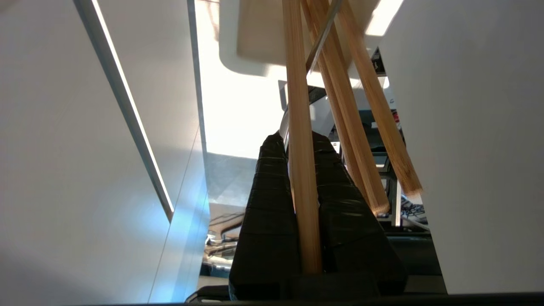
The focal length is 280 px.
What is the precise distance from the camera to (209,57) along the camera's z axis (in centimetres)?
84.0

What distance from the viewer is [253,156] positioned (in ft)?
4.015
